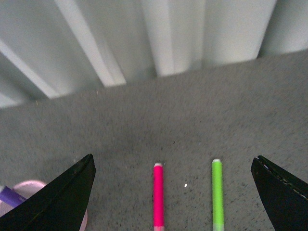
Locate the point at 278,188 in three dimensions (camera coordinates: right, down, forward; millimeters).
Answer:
(52, 30, 80)

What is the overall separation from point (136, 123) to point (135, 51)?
0.166 meters

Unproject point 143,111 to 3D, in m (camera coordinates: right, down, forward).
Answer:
(-0.022, -0.014, 0.413)

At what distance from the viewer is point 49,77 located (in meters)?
0.417

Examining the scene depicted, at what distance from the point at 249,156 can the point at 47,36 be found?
1.446 ft

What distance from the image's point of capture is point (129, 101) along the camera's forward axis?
435mm

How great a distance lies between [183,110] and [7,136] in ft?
1.367

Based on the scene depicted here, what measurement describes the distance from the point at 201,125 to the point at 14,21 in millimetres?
378

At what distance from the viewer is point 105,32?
35.2cm

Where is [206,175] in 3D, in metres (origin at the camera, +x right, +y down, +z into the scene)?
(0.088, 0.096, 0.321)

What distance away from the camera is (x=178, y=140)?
363 mm

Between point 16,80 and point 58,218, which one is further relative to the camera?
point 16,80

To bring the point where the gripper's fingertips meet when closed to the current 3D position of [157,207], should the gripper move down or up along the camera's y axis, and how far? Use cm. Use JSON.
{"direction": "down", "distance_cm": 11.7}

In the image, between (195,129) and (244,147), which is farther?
(195,129)

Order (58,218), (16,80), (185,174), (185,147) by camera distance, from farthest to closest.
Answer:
(16,80) > (185,147) > (185,174) > (58,218)

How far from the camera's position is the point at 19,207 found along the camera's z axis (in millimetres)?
62

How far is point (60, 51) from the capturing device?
412mm

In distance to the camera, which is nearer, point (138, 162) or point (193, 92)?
point (138, 162)

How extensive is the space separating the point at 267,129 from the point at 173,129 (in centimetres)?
17.1

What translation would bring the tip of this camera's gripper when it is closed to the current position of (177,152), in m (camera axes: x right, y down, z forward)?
(0.035, 0.041, 0.250)

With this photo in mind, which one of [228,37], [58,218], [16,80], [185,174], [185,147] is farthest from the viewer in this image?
[16,80]

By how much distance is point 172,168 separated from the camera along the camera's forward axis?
337mm

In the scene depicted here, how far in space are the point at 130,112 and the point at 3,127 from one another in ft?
1.065

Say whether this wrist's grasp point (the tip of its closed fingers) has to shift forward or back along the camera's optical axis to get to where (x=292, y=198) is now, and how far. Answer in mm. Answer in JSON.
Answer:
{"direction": "back", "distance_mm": 28}

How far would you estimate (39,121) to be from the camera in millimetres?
455

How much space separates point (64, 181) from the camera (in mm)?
76

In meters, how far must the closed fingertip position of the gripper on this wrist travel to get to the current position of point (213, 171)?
0.239
